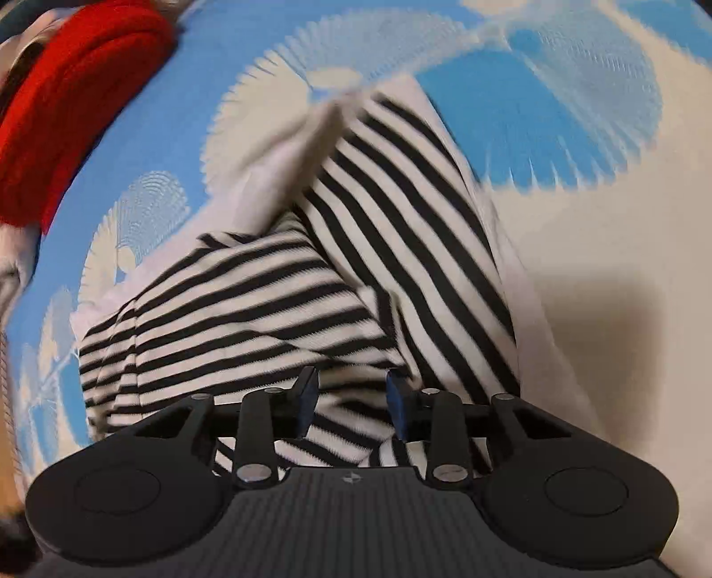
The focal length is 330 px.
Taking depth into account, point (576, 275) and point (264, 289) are 18 cm apart.
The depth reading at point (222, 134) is 29 cm.
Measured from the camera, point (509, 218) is 17 cm away.
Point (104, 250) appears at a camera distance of 37 cm.
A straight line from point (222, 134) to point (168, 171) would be 9 cm long.
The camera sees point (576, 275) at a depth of 15 cm.
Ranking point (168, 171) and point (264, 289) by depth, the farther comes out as point (168, 171).
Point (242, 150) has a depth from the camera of 27 cm.
